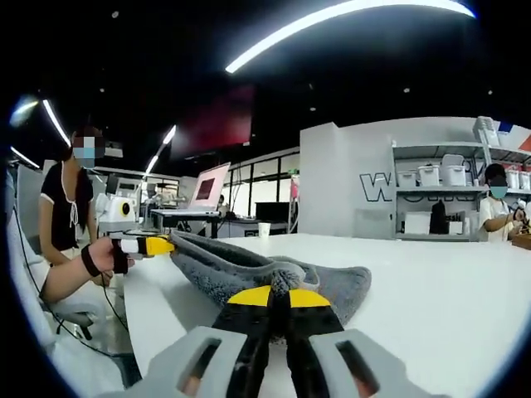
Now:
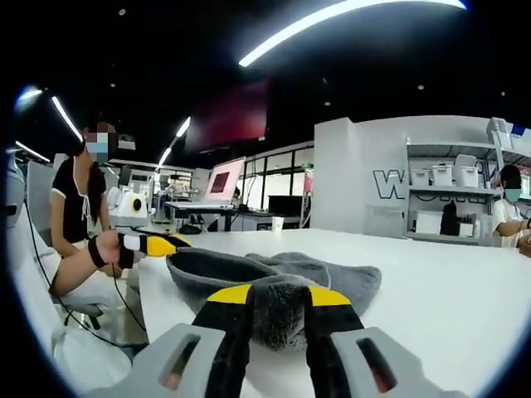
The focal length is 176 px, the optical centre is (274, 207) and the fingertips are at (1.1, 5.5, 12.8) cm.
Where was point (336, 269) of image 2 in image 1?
[324, 271]
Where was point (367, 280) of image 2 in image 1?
[357, 281]
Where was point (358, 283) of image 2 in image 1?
[348, 284]
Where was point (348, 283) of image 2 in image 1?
[336, 286]
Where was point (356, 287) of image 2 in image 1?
[345, 289]
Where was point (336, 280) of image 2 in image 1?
[324, 283]
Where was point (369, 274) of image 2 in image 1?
[358, 275]
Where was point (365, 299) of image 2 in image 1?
[355, 301]
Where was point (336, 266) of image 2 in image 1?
[324, 268]
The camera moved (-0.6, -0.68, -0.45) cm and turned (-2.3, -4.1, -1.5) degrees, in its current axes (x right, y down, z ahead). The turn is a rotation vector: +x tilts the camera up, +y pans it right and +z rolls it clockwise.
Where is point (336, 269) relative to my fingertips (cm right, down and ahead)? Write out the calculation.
Match in image 1: (324, 271)
Lens distortion: small
Without the rotation = (324, 271) rotated by (2.3, 4.1, 1.5) degrees = (335, 266)
Disparity in y = 266 - 269 = -3 px, too small to triangulate
Depth by eye ≈ 33.1 cm
Right of the camera ≈ 12.7 cm
Down from the camera ≈ 12.7 cm
Offset = (right, down, depth) - fingertips = (12.7, 12.7, 33.1) - (1.1, 5.5, 12.8) = (11.6, 7.2, 20.3) cm
Between the fingers? no
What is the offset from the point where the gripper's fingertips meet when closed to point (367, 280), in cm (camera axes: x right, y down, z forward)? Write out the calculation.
Match in image 1: (357, 281)
Lens distortion: too large to triangulate
Depth by eye ≈ 25.4 cm
Right of the camera ≈ 16.1 cm
Down from the camera ≈ 12.7 cm
Offset = (right, down, depth) - fingertips = (16.1, 12.7, 25.4) - (1.1, 5.5, 12.8) = (15.0, 7.2, 12.6) cm
Between the fingers? no
